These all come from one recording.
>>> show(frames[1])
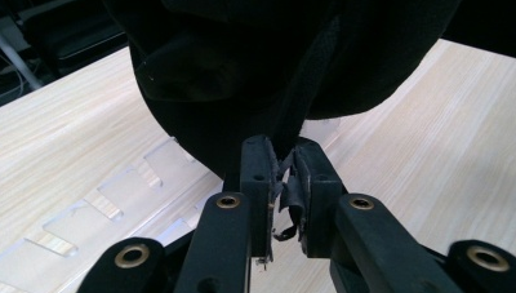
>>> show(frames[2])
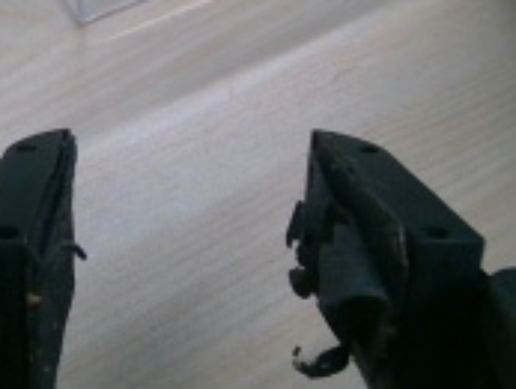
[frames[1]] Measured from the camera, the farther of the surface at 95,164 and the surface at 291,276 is the surface at 95,164.
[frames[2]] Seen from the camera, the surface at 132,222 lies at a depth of 15.3 centimeters.
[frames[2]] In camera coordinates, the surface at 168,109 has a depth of 17.0 centimeters.
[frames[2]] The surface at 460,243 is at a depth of 7.9 centimeters.
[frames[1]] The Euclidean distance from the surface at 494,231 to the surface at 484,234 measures 1.0 centimeters.
